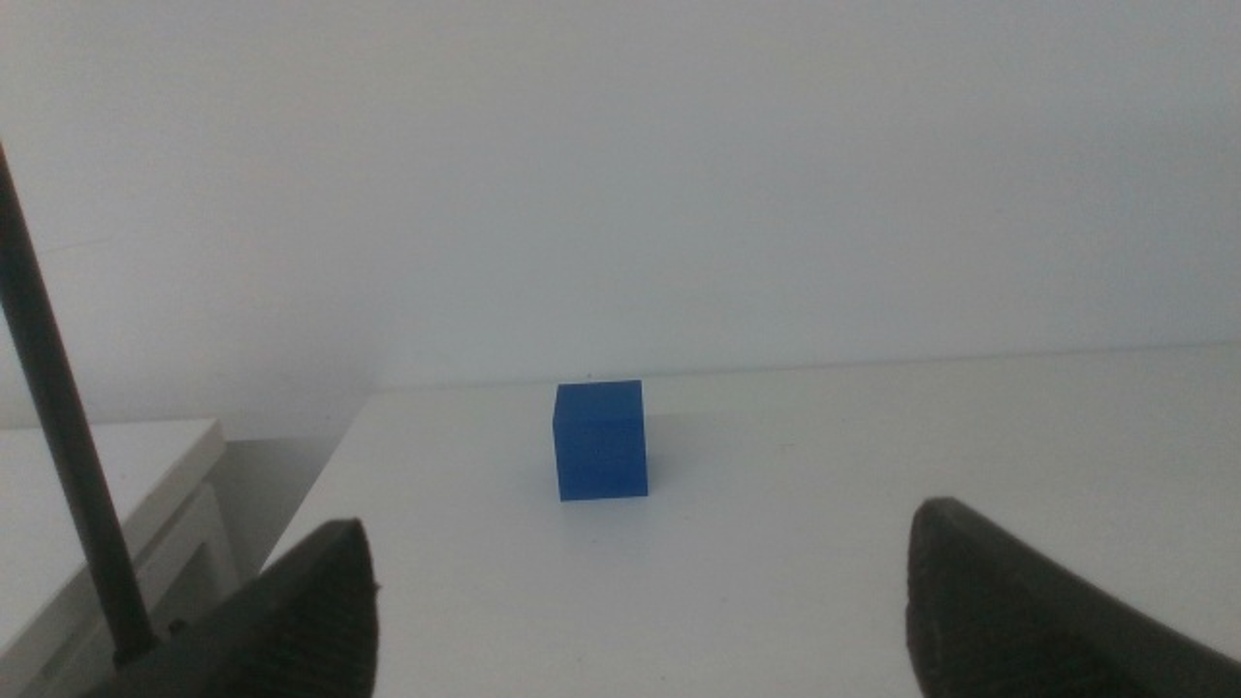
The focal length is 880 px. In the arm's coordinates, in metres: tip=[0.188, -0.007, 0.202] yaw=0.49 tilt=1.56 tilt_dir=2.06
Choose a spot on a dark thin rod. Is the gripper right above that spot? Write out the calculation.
Dark thin rod: at (70, 427)
Going straight down, the gripper lands: below the image
Error right in the image ≈ -0.259 m
Error up in the image ≈ 0.264 m
Image right, in the arm's axes = (cos(yaw), sin(yaw)) = (cos(0.49), sin(0.49)) = (0.882, 0.471)
Image up, in the arm's axes = (-sin(yaw), cos(yaw)) = (-0.471, 0.882)
Move = error right × image right + error up × image up = -0.259 × (0.882, 0.471) + 0.264 × (-0.471, 0.882) = (-0.353, 0.111) m
Goal = tip + move = (0.188, -0.007) + (-0.353, 0.111) = (-0.165, 0.104) m
Length of the move = √((-0.353)² + 0.111²) = 0.370 m
Lined up (within 0.02 m)? 0.370 ≥ 0.02, so no
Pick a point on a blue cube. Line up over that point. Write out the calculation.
Blue cube: at (600, 437)
Going straight down, the gripper lands: below the image
Error right in the image ≈ -0.022 m
Error up in the image ≈ 0.341 m
Image right, in the arm's axes = (cos(yaw), sin(yaw)) = (cos(0.49), sin(0.49)) = (0.882, 0.471)
Image up, in the arm's axes = (-sin(yaw), cos(yaw)) = (-0.471, 0.882)
Move = error right × image right + error up × image up = -0.022 × (0.882, 0.471) + 0.341 × (-0.471, 0.882) = (-0.180, 0.290) m
Goal = tip + move = (0.188, -0.007) + (-0.180, 0.290) = (0.008, 0.283) m
Length of the move = √((-0.180)² + 0.290²) = 0.341 m
Lined up to begin with (within 0.02 m)? 0.341 ≥ 0.02, so no
